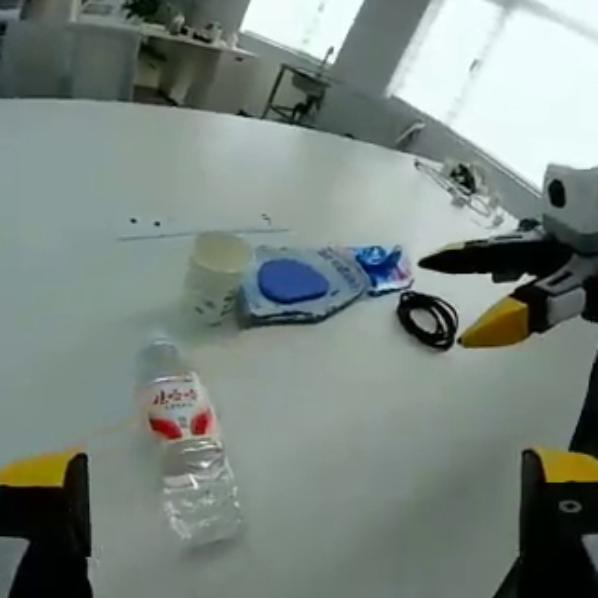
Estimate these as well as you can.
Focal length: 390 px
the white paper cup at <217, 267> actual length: 9 cm
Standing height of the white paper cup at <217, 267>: 8 cm
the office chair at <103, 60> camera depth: 90 cm
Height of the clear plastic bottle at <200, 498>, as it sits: 6 cm
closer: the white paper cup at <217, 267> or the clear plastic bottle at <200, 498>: the clear plastic bottle
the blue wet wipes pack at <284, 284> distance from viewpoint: 51 cm
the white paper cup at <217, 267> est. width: 5 cm
